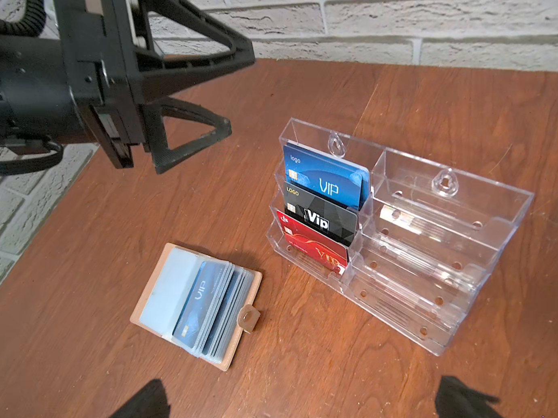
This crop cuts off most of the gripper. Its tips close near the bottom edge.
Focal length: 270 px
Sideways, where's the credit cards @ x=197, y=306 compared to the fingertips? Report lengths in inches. Probably 4.8 in to the left.
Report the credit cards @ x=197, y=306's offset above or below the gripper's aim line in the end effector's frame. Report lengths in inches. Go 4.4 in down.
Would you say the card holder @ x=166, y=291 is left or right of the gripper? Confirmed: left.
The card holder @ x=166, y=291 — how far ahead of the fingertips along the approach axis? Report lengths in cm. 21.7 cm or so.
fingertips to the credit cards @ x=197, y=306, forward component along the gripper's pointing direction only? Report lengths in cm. 17.9 cm in the pointing direction.
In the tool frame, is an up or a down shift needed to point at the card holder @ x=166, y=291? Move the gripper down.
